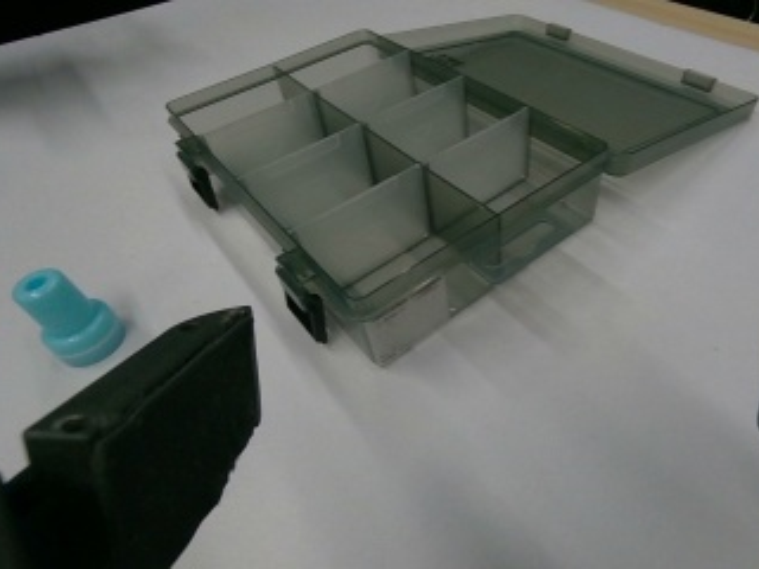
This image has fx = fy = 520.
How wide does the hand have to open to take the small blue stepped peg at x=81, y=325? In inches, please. 0.9
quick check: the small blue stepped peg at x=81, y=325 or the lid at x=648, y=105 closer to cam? small blue stepped peg
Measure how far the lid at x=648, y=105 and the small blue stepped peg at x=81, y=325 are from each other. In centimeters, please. 31.2
